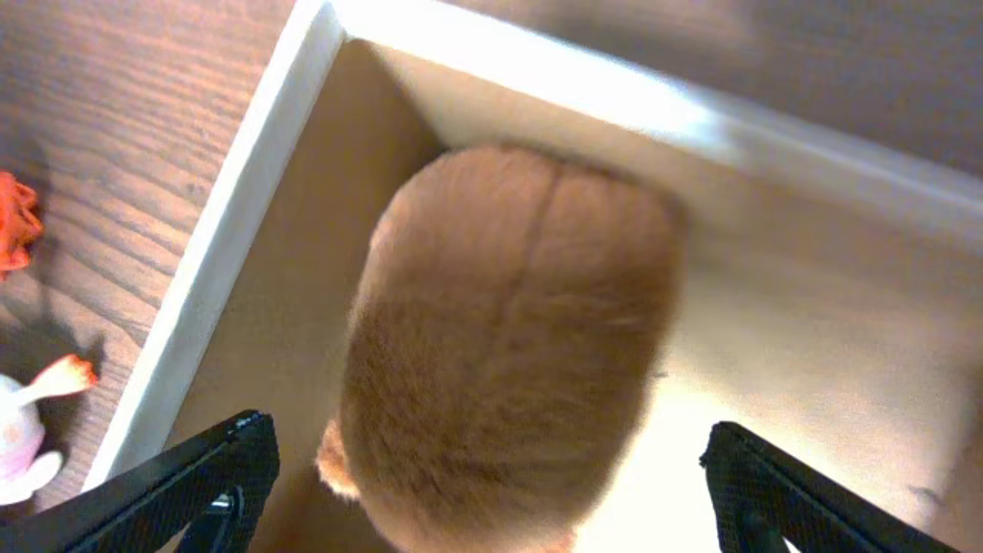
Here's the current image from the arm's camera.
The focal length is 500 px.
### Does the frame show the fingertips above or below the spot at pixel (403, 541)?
Above

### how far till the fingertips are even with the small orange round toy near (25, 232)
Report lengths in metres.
Roughly 0.130 m

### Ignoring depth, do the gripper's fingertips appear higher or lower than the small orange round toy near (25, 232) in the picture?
Lower

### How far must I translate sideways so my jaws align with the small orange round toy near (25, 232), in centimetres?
20.2 cm to the left

